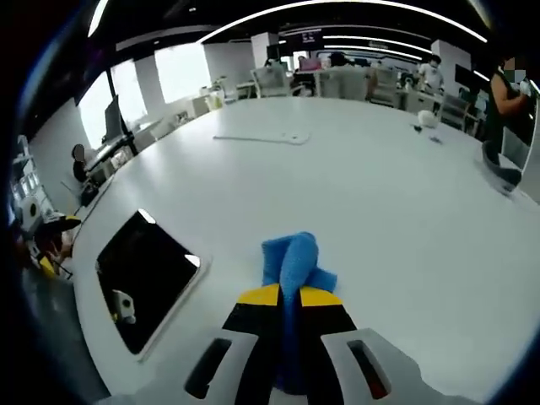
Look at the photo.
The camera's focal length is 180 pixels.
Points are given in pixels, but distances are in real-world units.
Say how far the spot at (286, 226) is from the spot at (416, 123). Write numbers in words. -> Sixty-six centimetres.
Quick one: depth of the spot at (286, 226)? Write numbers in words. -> Twenty-one centimetres.
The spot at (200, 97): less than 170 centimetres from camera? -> Nope.
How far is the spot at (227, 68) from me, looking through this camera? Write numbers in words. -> Four hundred twenty-five centimetres.
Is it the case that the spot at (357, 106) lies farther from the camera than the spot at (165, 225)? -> Yep.
